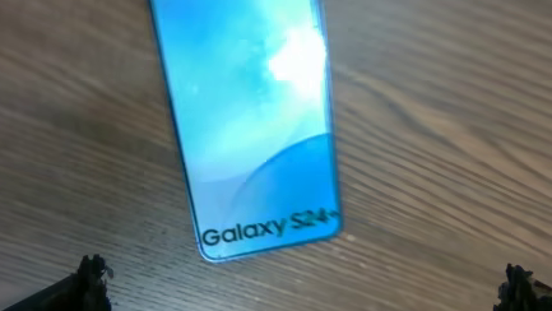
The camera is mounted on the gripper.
The distance from the camera to the surface at (133, 226) comes out to 21.5 cm.
The distance from the surface at (341, 172) to the surface at (10, 224) is 16.4 cm.
Measured from the camera, the surface at (341, 172) is 22.2 cm away.
